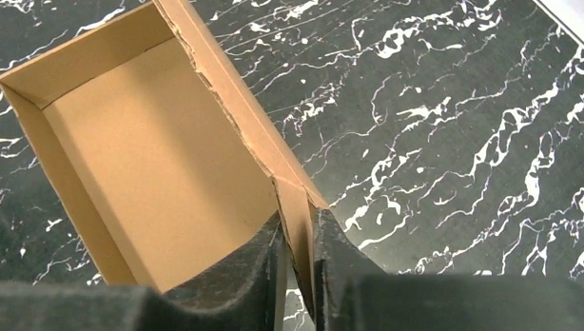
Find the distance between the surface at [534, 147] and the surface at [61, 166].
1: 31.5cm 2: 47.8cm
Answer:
2
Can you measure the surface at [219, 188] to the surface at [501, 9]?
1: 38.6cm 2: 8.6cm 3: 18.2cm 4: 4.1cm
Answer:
1
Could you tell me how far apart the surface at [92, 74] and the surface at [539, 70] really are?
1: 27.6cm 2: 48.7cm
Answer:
2
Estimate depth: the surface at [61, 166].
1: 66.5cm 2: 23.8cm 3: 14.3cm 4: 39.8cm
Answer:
4
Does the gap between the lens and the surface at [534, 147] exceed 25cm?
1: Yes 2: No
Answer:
1
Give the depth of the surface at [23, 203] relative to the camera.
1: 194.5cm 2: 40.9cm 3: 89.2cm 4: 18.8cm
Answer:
2
